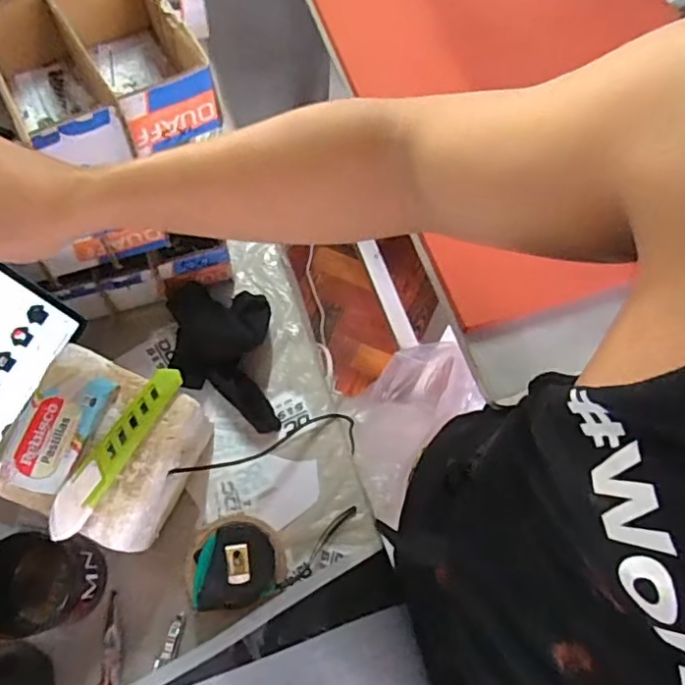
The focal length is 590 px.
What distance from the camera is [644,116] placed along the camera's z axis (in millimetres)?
222

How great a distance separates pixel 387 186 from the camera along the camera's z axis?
368 mm

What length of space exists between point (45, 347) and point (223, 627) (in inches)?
11.74

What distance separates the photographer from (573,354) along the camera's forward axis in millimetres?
546

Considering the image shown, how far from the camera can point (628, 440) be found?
229mm

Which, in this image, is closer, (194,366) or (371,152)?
(371,152)

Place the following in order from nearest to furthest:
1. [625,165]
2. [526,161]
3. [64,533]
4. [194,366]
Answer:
[625,165] < [526,161] < [64,533] < [194,366]

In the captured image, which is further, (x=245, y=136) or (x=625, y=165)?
(x=245, y=136)

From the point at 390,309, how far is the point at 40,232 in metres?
0.88

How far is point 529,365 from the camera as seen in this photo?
547 mm

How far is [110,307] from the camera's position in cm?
65.4

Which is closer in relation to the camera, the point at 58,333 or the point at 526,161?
the point at 526,161

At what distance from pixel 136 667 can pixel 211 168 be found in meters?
0.45

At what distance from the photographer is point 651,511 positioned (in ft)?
0.72

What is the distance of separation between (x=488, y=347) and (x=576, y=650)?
0.993ft

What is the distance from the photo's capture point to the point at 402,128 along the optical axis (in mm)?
348

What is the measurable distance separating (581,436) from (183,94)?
0.44 meters

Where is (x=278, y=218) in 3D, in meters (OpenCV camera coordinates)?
(-0.043, -0.083, 0.394)

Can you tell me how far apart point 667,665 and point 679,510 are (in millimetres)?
69

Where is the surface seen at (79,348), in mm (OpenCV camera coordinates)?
(-239, 6, 534)

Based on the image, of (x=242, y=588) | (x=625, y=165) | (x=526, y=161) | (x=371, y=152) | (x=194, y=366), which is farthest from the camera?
(x=194, y=366)

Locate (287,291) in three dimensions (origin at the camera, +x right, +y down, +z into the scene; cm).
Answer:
(-6.5, -5.9, 68.4)

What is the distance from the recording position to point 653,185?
8.60 inches
